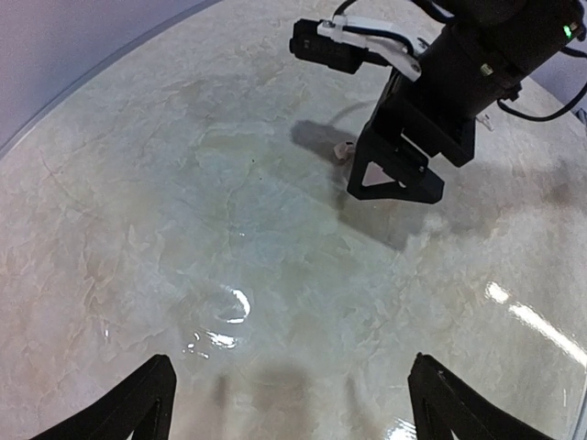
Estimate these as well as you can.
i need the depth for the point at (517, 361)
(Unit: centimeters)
About 22.5 centimeters.
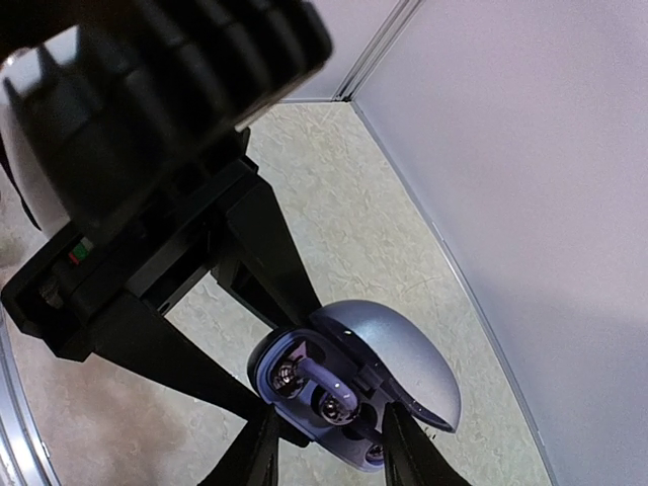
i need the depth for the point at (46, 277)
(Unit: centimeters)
About 7.7 centimeters.
